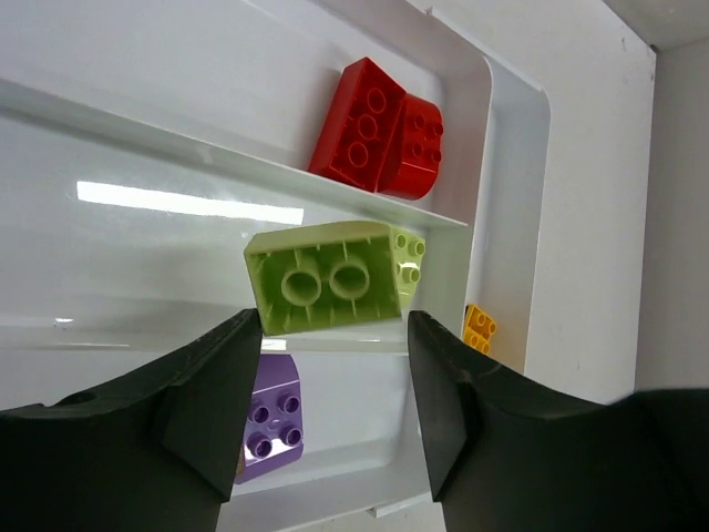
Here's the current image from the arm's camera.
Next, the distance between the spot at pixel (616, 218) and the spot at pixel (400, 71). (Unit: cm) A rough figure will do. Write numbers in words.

Thirty-seven centimetres.

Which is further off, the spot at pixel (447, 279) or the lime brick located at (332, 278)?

The spot at pixel (447, 279).

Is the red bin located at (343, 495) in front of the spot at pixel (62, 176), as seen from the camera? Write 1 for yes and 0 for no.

No red bin in this image.

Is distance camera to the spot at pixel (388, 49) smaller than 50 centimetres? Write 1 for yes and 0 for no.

1

